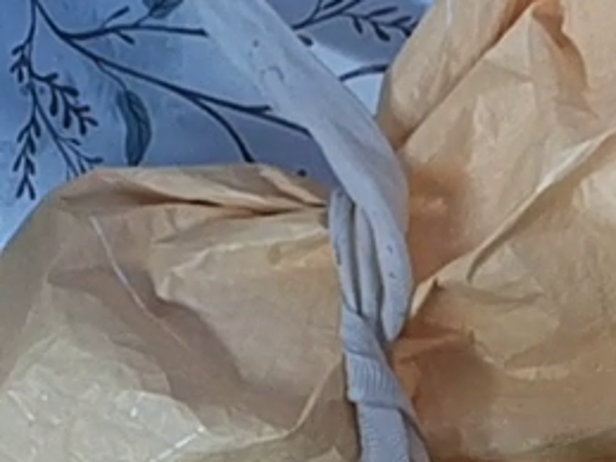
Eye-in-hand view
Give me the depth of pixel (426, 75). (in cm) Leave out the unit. 14.8
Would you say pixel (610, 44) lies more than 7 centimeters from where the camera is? yes
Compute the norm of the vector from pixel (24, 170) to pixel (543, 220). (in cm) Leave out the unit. 17.3
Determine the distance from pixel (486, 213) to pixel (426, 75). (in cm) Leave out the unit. 3.7
